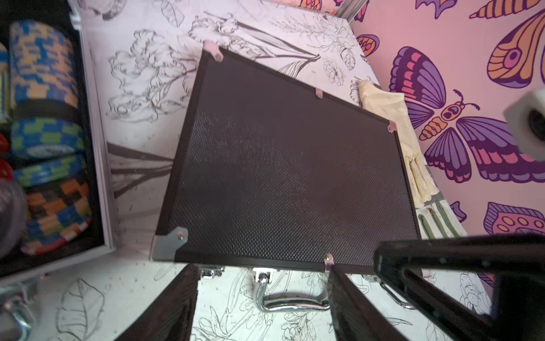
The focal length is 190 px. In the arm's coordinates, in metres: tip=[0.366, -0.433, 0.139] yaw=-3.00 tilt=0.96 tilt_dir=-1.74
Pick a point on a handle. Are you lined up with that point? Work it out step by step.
Handle: pixel (294, 303)
Spot straight below the gripper: (233, 270)
Error right in the picture ≈ 0.088 m
Error up in the picture ≈ -0.036 m
Picture right, in the arm's axes = (cos(yaw), sin(yaw)) = (cos(-3.00), sin(-3.00)) = (-0.990, -0.141)
Picture up, in the arm's axes = (-sin(yaw), cos(yaw)) = (0.141, -0.990)
Move = error right · picture right + error up · picture up = 0.088 · (-0.990, -0.141) + (-0.036) · (0.141, -0.990) = (-0.092, 0.023) m
Goal = tip + move = (0.366, -0.433) + (-0.092, 0.023) = (0.274, -0.410) m
Length of the move = √((-0.092)² + 0.023²) = 0.095 m
Lined up (within 0.02 m)? 0.095 ≥ 0.02, so no
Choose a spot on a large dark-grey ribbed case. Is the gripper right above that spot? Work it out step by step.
Large dark-grey ribbed case: pixel (288, 183)
Spot straight below the gripper: (233, 270)
Error right in the picture ≈ 0.049 m
Error up in the picture ≈ 0.070 m
Picture right, in the arm's axes = (cos(yaw), sin(yaw)) = (cos(-3.00), sin(-3.00)) = (-0.990, -0.141)
Picture up, in the arm's axes = (-sin(yaw), cos(yaw)) = (0.141, -0.990)
Move = error right · picture right + error up · picture up = 0.049 · (-0.990, -0.141) + 0.070 · (0.141, -0.990) = (-0.039, -0.076) m
Goal = tip + move = (0.366, -0.433) + (-0.039, -0.076) = (0.327, -0.509) m
Length of the move = √((-0.039)² + (-0.076)²) = 0.085 m
Lined up (within 0.02 m)? 0.085 ≥ 0.02, so no
